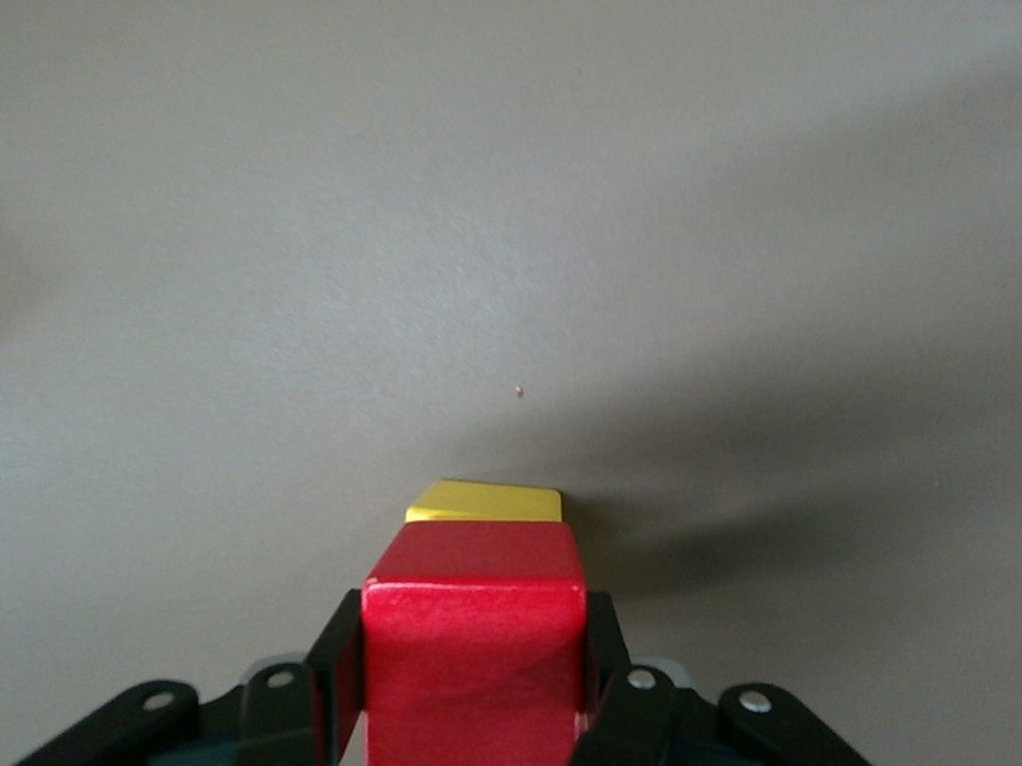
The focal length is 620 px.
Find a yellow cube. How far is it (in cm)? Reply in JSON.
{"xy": [484, 503], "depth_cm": 21.4}
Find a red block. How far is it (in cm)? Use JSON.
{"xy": [470, 647], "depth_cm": 13.7}
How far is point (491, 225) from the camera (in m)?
0.23
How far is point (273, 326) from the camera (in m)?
0.24
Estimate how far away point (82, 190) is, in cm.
23.9
